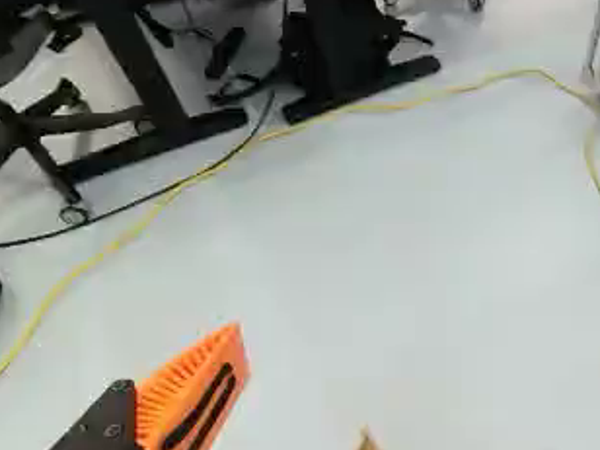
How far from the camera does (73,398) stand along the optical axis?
113.6cm

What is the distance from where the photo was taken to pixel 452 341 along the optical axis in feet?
3.139

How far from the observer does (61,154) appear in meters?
1.751

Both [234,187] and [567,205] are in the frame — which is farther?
[234,187]

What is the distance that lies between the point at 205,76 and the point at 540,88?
3.988 ft

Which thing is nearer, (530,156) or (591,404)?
(591,404)

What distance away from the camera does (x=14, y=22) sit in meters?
1.282

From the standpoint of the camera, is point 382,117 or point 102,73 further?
point 102,73

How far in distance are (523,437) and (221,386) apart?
85.1 cm

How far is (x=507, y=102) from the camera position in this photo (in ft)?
4.606

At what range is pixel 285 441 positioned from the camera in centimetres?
93.7

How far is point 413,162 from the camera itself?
52.60 inches

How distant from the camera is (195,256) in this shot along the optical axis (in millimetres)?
1318

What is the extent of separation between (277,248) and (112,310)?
1.330ft

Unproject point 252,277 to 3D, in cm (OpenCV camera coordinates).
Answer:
(-10.9, 13.3, 122.3)

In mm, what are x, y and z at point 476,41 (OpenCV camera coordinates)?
(646, -688, 1660)

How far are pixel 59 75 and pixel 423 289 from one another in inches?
68.25

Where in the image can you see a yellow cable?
(34, 326)
